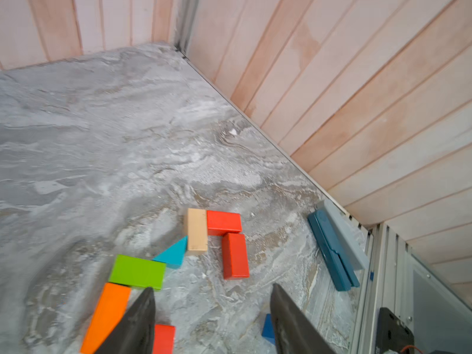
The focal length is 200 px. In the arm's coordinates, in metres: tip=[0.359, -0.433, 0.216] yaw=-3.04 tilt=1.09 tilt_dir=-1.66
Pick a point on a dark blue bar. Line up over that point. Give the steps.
Dark blue bar: at (329, 253)
Going straight down, the gripper lands at: (158, 311)
Gap right in the picture ≈ 0.302 m
Gap up in the picture ≈ 0.089 m
Picture right, in the arm's axes = (cos(yaw), sin(yaw)) = (cos(-3.04), sin(-3.04)) = (-0.995, -0.101)
Picture up, in the arm's axes = (-sin(yaw), cos(yaw)) = (0.101, -0.995)
Move = gap right · picture right + gap up · picture up = 0.302 · (-0.995, -0.101) + 0.089 · (0.101, -0.995) = (-0.292, -0.119) m
Target = tip + move = (0.359, -0.433) + (-0.292, -0.119) = (0.067, -0.552) m
Length of the move = √((-0.292)² + (-0.119)²) = 0.315 m
Already lined up (within 0.02 m)? 0.315 ≥ 0.02, so no
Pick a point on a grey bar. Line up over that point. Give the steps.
Grey bar: at (345, 239)
Going straight down, the gripper lands at: (158, 311)
Gap right in the picture ≈ 0.348 m
Gap up in the picture ≈ 0.118 m
Picture right, in the arm's axes = (cos(yaw), sin(yaw)) = (cos(-3.04), sin(-3.04)) = (-0.995, -0.101)
Picture up, in the arm's axes = (-sin(yaw), cos(yaw)) = (0.101, -0.995)
Move = gap right · picture right + gap up · picture up = 0.348 · (-0.995, -0.101) + 0.118 · (0.101, -0.995) = (-0.334, -0.153) m
Target = tip + move = (0.359, -0.433) + (-0.334, -0.153) = (0.025, -0.586) m
Length of the move = √((-0.334)² + (-0.153)²) = 0.367 m
Already lined up (within 0.02 m)? 0.367 ≥ 0.02, so no
